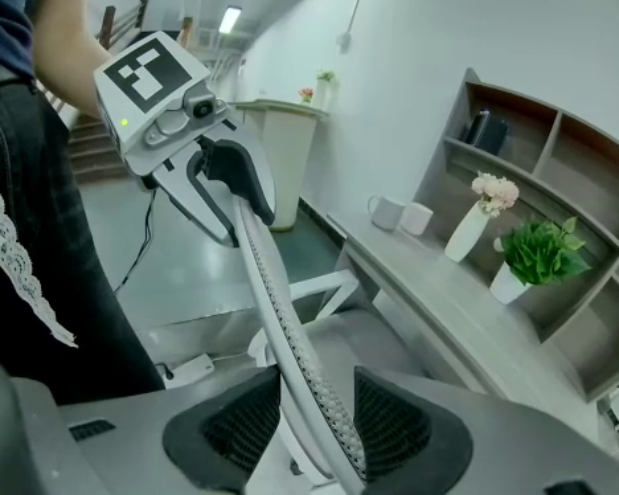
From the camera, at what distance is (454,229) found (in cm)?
66.1

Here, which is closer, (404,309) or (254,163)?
(254,163)

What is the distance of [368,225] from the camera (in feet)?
1.995

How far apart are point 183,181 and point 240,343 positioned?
0.888m

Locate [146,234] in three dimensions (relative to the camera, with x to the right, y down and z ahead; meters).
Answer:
(-0.966, -0.099, 1.012)

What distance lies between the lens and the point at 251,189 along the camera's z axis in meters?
0.197

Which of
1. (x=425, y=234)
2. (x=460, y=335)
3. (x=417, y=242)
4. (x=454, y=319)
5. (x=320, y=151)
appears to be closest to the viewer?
(x=460, y=335)

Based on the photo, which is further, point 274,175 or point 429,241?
point 274,175

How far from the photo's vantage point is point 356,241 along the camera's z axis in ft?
1.680

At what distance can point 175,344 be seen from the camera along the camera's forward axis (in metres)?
0.670

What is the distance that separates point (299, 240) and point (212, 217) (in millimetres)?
1128

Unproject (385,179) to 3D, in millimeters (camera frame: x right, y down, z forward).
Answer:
(378, -351, 956)

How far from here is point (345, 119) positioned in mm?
1155

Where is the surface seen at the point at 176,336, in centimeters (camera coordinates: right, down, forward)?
(-52.9, 33.5, 65.6)

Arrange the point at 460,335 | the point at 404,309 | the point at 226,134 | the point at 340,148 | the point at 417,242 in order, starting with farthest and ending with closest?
the point at 340,148 → the point at 417,242 → the point at 404,309 → the point at 460,335 → the point at 226,134

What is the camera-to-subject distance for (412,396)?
0.058 meters

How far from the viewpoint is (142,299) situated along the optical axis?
2.198 ft

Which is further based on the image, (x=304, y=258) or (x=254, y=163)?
(x=304, y=258)

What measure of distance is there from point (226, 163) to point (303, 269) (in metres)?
0.878

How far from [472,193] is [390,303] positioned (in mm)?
594

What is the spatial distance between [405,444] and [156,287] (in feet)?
3.242

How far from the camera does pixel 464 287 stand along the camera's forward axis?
0.441 meters

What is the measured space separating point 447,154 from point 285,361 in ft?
2.695
